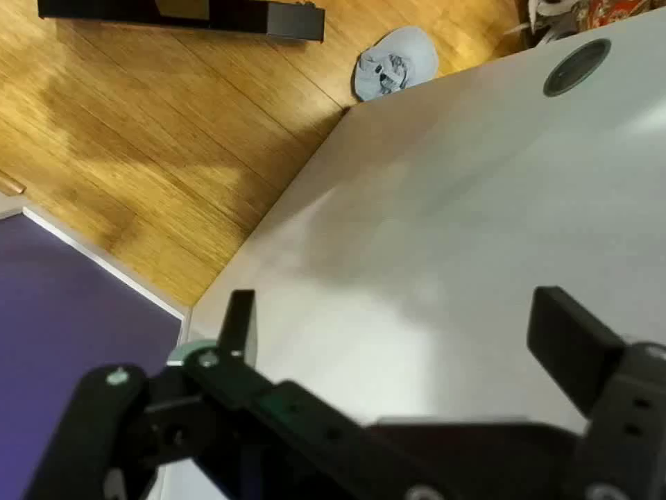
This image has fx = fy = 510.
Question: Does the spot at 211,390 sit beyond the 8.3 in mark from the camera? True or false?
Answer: False.

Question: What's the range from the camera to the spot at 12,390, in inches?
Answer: Roughly 24.1 in.

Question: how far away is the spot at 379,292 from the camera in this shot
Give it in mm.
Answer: Roughly 510 mm.

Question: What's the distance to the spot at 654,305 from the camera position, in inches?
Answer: Roughly 10.4 in.

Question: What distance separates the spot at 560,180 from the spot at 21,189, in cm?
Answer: Roughly 115.7 cm.

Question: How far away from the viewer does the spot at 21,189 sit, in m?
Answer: Roughly 1.128 m.

